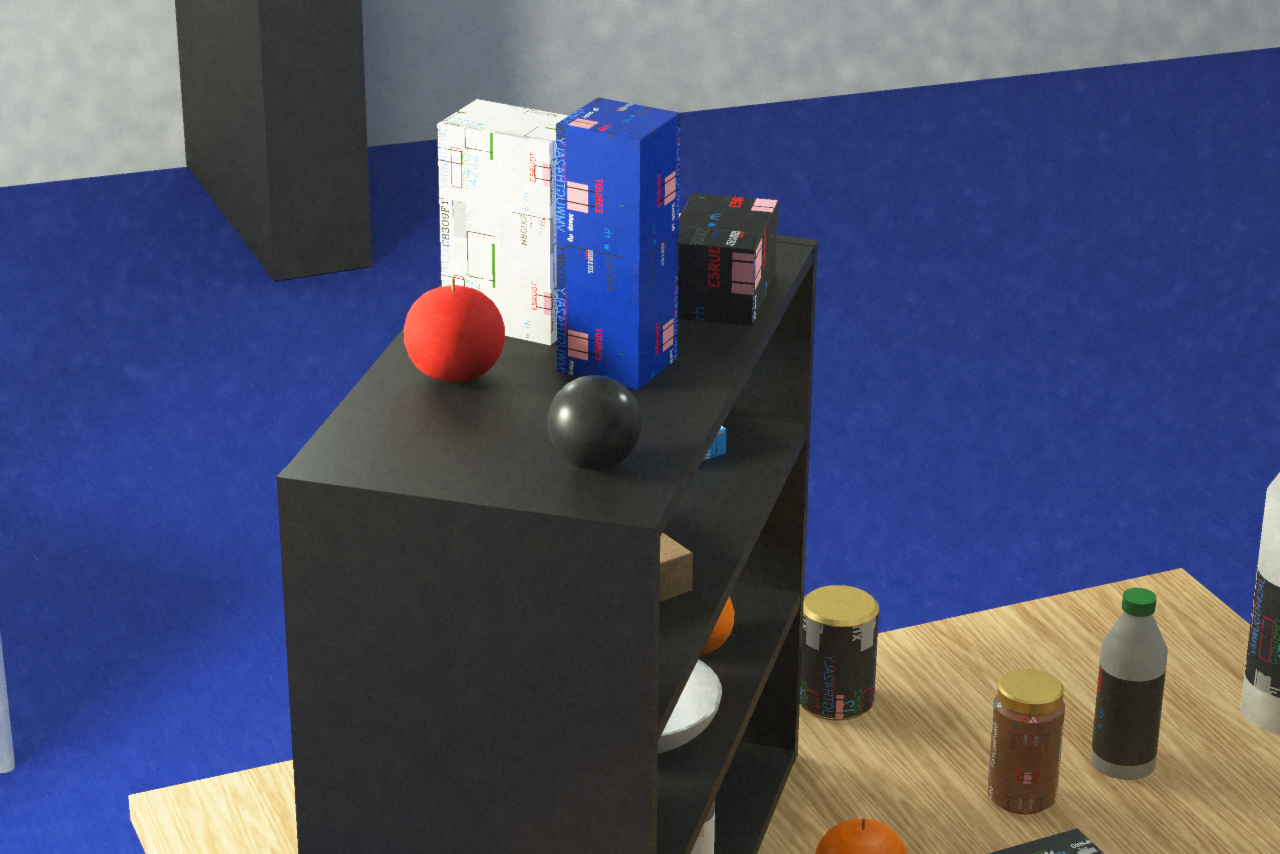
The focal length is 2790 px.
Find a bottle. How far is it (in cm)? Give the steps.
Location: (1130, 691)
Opposite edges: (1098, 680), (1163, 686)
Span in the image = √((1163 - 1098)² + (686 - 680)²) = 65 px
Actual span ≈ 5.8 cm
Depth = focal length · actual span / span in the image = 2790 · 5.8 / 65 = 249.0 cm
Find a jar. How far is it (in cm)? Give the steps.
Location: (1026, 741)
Opposite edges: (1020, 813), (1032, 669)
Span in the image = √((1032 - 1020)² + (813 - 669)²) = 144 px
Actual span ≈ 13.1 cm
Depth = focal length · actual span / span in the image = 2790 · 13.1 / 144 = 253.8 cm
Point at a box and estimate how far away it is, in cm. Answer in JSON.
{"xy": [725, 257], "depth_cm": 217.9}
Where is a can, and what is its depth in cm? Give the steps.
Location: (839, 652)
Opposite edges: (836, 720), (842, 585)
Span in the image = √((842 - 836)² + (720 - 585)²) = 135 px
Actual span ≈ 12.7 cm
Depth = focal length · actual span / span in the image = 2790 · 12.7 / 135 = 262.5 cm
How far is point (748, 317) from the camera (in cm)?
219.7
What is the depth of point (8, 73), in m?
5.38
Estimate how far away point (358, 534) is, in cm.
196.5
